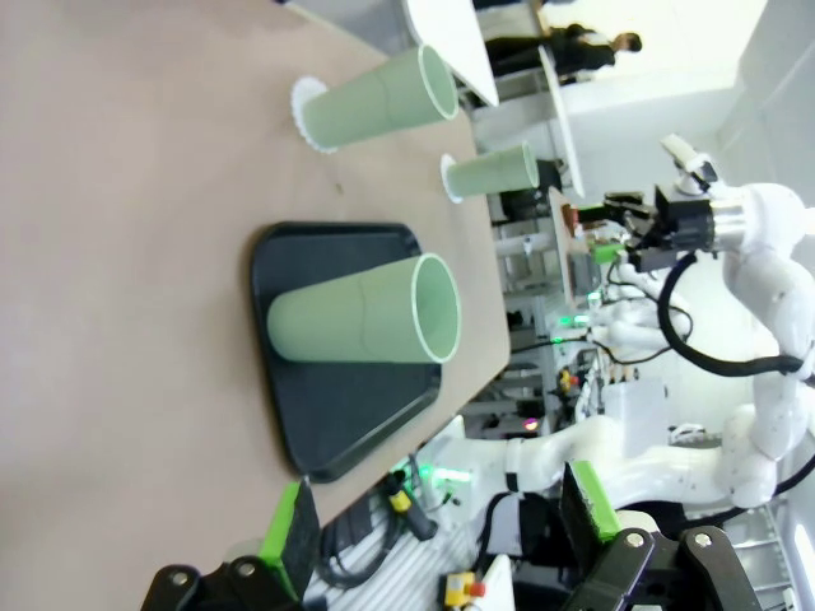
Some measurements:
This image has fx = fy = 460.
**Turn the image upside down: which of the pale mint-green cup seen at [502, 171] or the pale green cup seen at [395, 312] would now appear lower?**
the pale mint-green cup

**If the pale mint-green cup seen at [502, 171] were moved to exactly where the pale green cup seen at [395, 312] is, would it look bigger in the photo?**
yes

